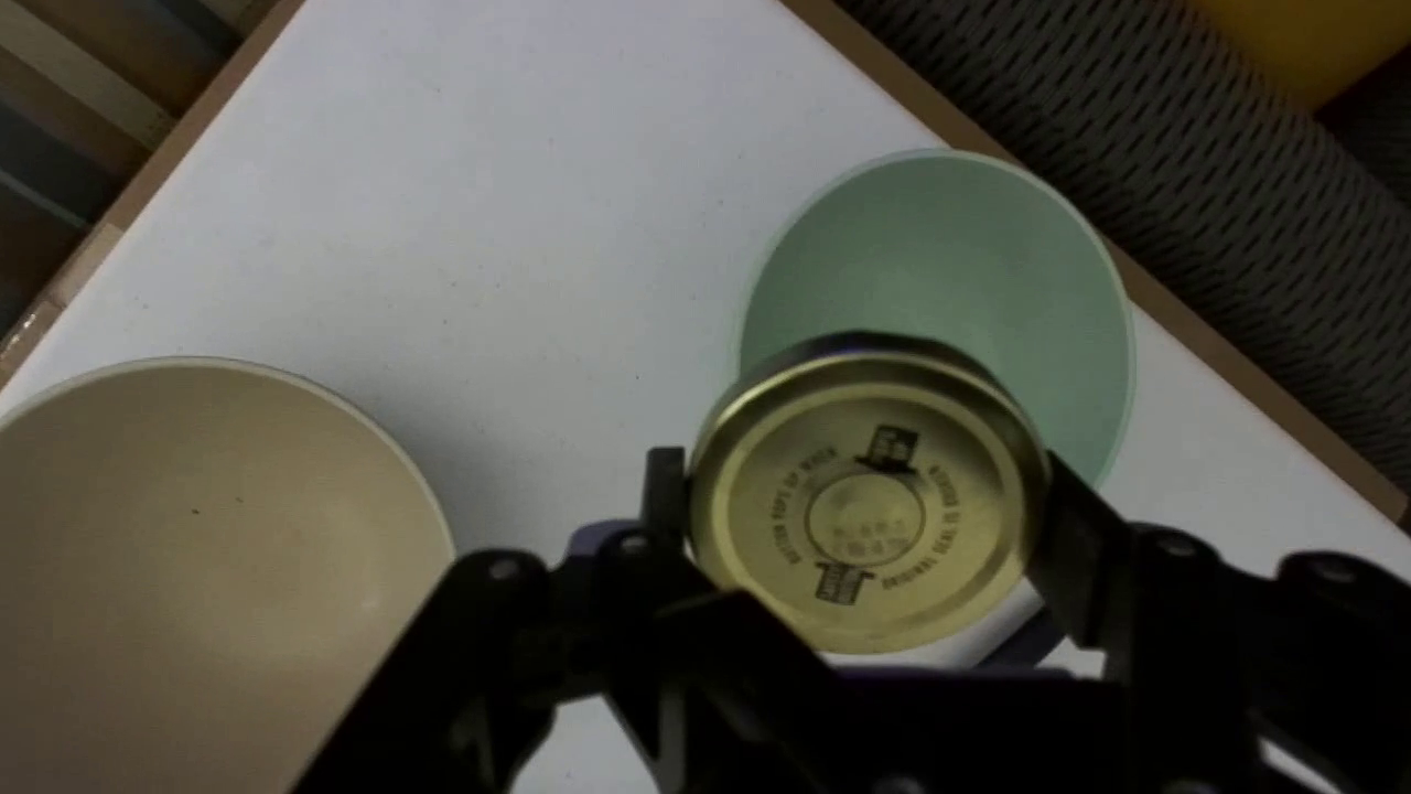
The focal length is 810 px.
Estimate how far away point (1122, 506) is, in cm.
38.1
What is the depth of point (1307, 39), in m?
0.507
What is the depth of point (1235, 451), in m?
0.393
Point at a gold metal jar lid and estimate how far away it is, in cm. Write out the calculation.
Pixel: (869, 461)
Edges: (726, 394), (1015, 582)
Size in pixels = sqrt((1015 - 726)**2 + (582 - 394)**2) = 345 px
Real size ~ 6.6 cm
Depth = focal length * real size / size in pixels = 810 * 6.6 / 345 = 15.5 cm
